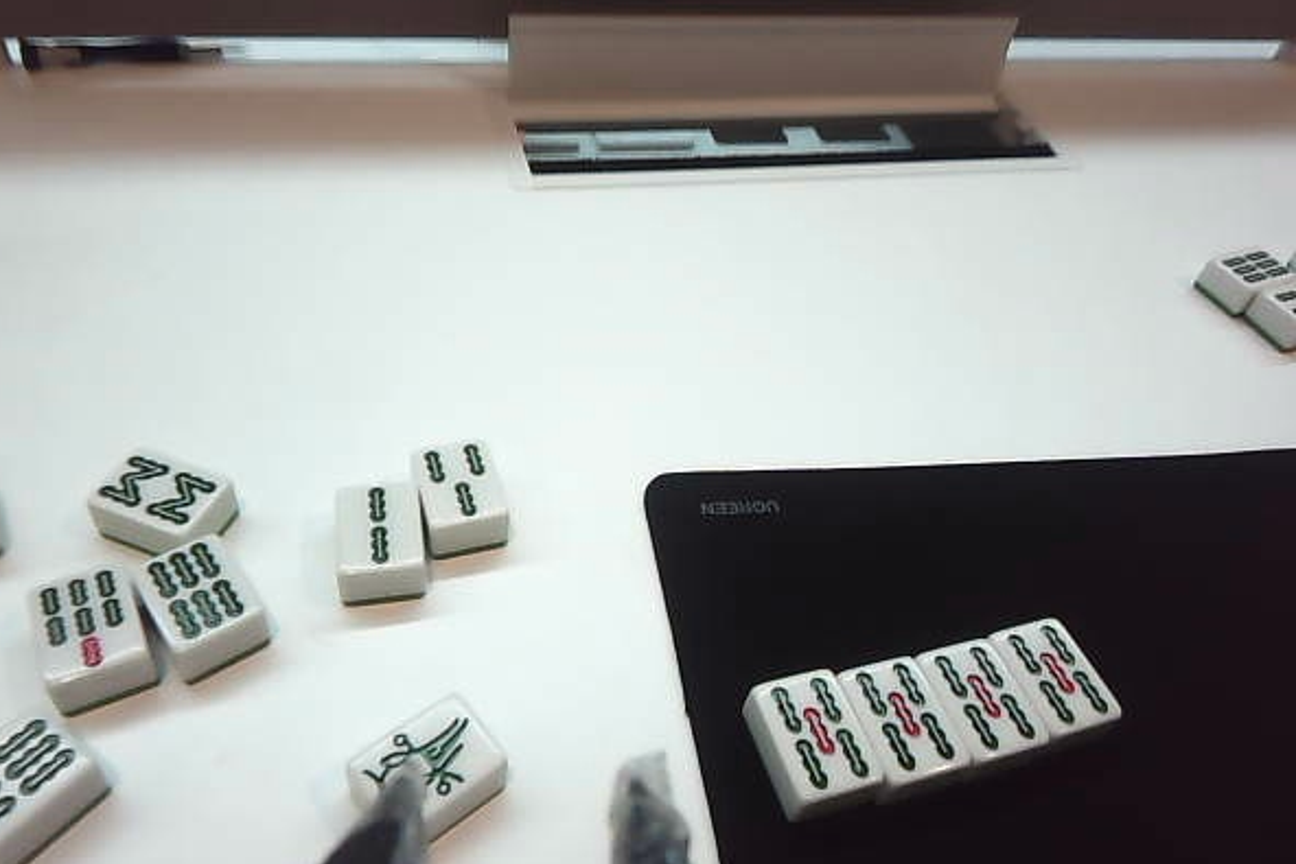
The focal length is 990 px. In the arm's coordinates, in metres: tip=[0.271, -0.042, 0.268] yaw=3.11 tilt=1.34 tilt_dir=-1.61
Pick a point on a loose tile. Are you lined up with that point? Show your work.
Loose tile: pixel (432, 760)
Going straight down, the gripper lands: below the picture
Offset right in the picture ≈ -0.039 m
Offset up in the picture ≈ 0.123 m
Picture right, in the arm's axes = (cos(yaw), sin(yaw)) = (cos(3.11), sin(3.11)) = (-1.000, 0.032)
Picture up, in the arm's axes = (-sin(yaw), cos(yaw)) = (-0.032, -1.000)
Move = offset right × picture right + offset up × picture up = -0.039 × (-1.000, 0.032) + 0.123 × (-0.032, -1.000) = (0.035, -0.124) m
Goal = tip + move = (0.271, -0.042) + (0.035, -0.124) = (0.306, -0.166) m
Length of the move = √(0.035² + (-0.124)²) = 0.129 m
Lined up (within 0.02 m)? 0.129 ≥ 0.02, so no
